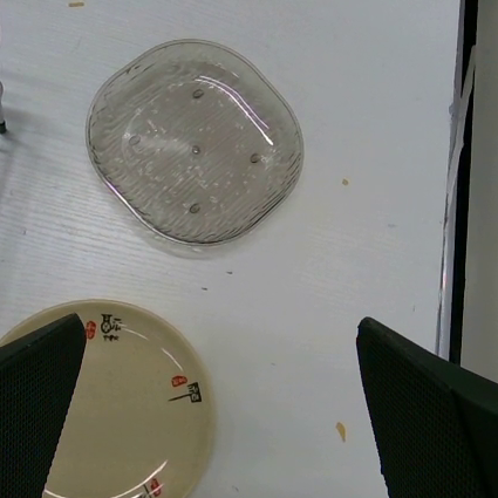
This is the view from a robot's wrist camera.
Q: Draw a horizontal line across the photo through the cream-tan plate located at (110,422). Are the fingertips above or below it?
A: Above.
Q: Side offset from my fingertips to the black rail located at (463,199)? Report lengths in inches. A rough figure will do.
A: right: 8
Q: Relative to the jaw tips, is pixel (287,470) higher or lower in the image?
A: Lower.
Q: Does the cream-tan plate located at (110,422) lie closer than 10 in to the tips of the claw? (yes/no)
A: Yes.
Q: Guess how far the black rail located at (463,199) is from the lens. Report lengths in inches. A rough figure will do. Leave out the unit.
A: 16
